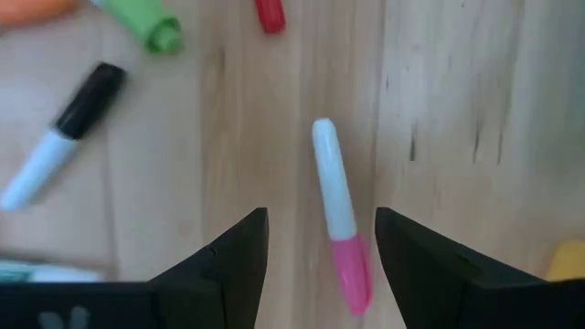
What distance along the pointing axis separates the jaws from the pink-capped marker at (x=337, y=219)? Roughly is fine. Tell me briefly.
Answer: It's 1 cm.
